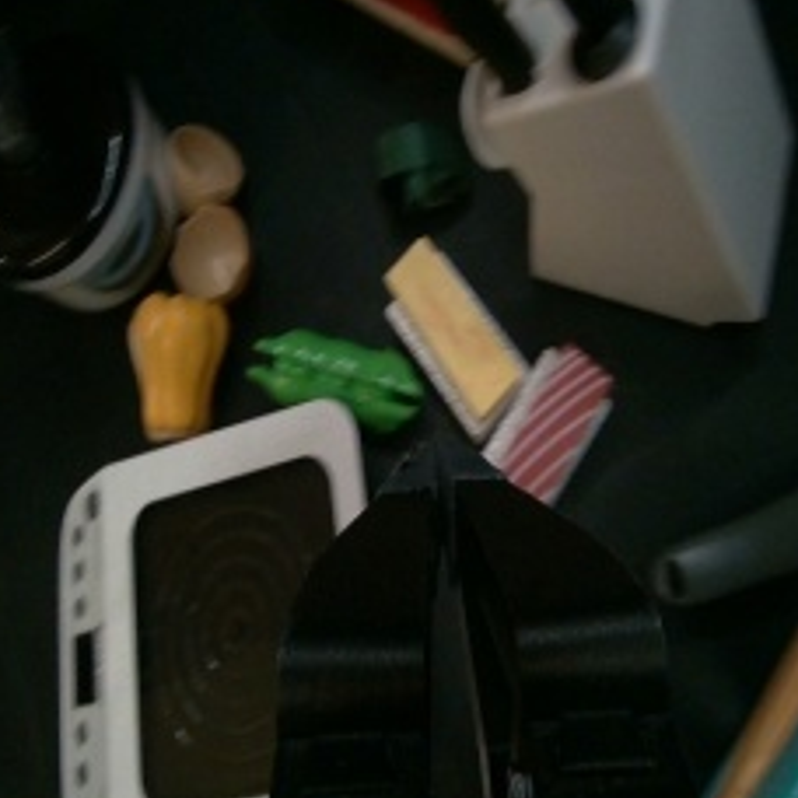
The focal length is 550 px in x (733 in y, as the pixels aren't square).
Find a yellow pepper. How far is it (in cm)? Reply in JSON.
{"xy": [176, 344], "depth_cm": 28.3}
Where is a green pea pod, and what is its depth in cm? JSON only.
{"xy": [383, 390], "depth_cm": 27.5}
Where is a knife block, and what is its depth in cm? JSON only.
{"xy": [656, 183], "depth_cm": 20.6}
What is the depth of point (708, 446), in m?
0.252
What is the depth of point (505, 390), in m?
0.259
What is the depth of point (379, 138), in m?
0.321
